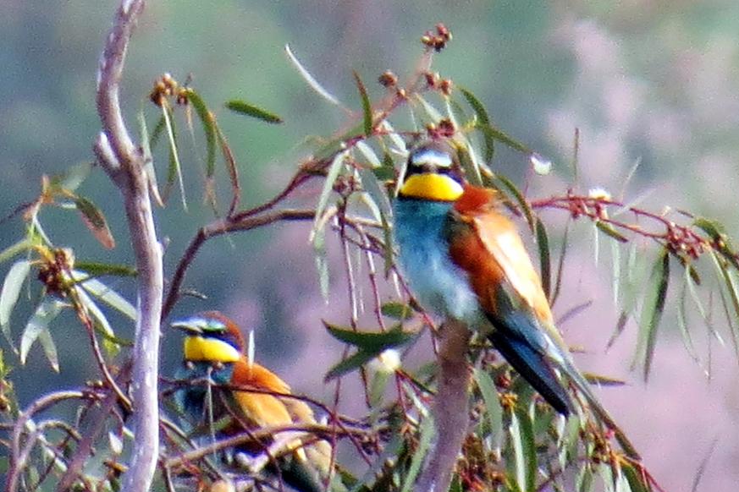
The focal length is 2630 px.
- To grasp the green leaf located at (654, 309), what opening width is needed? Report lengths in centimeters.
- 1.1 centimeters.
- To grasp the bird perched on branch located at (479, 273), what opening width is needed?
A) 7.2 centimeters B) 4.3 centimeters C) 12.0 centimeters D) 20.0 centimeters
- A)
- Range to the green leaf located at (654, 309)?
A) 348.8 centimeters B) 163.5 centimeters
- B)
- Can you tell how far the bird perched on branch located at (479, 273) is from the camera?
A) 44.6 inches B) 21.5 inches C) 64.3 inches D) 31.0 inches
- C)
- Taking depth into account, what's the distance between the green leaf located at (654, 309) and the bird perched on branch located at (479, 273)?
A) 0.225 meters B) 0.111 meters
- B)
